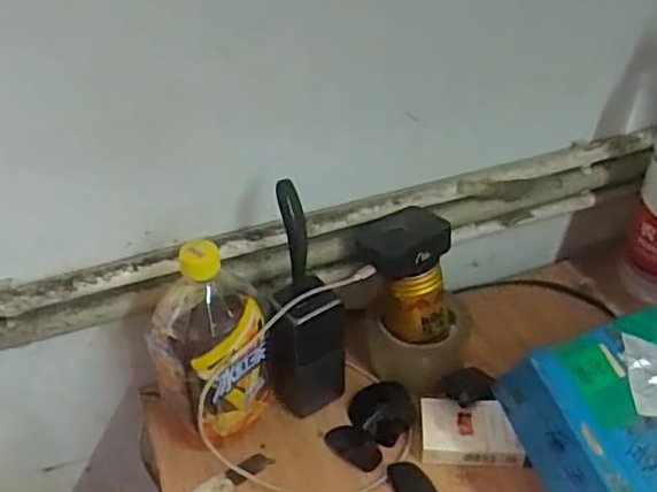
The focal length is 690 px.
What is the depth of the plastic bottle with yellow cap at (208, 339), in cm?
58.7
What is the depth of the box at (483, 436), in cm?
62.1
